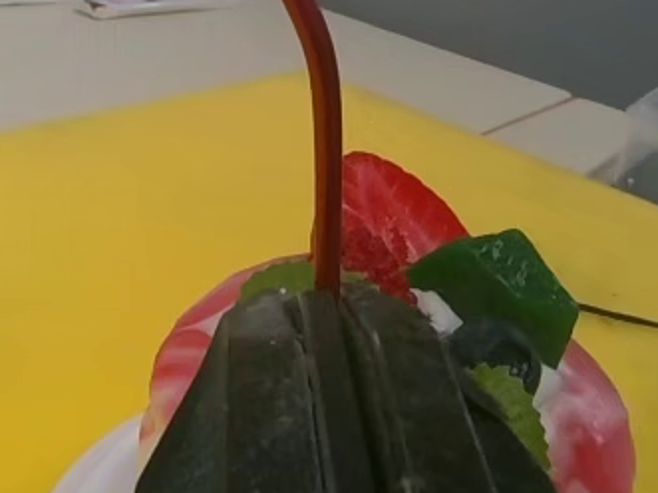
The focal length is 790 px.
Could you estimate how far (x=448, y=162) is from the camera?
433 millimetres

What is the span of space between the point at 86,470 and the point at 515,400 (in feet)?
0.358

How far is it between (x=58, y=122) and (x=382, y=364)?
0.352m

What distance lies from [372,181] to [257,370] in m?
0.086

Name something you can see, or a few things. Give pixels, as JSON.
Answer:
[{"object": "reddish candle", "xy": [327, 130]}]

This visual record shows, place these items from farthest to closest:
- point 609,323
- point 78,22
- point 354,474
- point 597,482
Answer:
1. point 78,22
2. point 609,323
3. point 597,482
4. point 354,474

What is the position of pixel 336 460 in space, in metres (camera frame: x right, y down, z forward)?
(0.001, 0.017, 0.063)

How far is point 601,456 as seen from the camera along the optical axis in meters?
0.123

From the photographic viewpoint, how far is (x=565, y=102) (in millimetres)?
653

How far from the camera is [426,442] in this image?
63 millimetres

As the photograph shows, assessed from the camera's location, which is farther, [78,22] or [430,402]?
[78,22]

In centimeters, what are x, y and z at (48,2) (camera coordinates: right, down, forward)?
(-22.7, -19.7, 61.5)

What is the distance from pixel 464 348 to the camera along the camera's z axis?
0.118 meters

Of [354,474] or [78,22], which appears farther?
[78,22]

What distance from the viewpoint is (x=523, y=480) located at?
0.213ft

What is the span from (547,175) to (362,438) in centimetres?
39.6

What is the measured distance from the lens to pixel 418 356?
72 mm

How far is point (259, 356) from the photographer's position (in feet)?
0.235
